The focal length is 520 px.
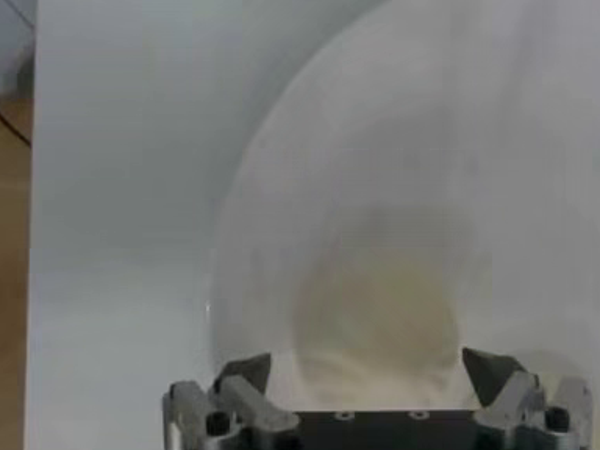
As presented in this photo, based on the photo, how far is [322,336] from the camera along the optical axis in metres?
0.24

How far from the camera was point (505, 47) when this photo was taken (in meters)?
0.24

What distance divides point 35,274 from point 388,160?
0.16 meters

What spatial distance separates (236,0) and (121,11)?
0.159ft

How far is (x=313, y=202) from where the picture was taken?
238 mm

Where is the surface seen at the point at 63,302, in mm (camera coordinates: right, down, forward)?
(-103, 34, 234)

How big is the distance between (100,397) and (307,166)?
0.14 m

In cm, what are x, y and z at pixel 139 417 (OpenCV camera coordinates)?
(-7.4, 9.0, 24.2)

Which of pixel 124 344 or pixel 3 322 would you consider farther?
pixel 3 322

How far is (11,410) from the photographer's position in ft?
3.27

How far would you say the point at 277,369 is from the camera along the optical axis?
24.3 cm

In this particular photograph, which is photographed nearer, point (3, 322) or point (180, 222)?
point (180, 222)

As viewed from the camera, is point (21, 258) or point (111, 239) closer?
point (111, 239)

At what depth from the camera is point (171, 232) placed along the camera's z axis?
0.773 feet

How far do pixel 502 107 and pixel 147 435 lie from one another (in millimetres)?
229

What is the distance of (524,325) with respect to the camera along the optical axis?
254mm

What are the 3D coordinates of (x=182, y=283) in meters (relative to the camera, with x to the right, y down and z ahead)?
(-0.053, 0.027, 0.238)

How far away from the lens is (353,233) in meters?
0.24

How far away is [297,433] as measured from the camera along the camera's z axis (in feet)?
0.50

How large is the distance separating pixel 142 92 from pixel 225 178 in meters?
0.05

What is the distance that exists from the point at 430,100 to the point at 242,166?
0.301ft
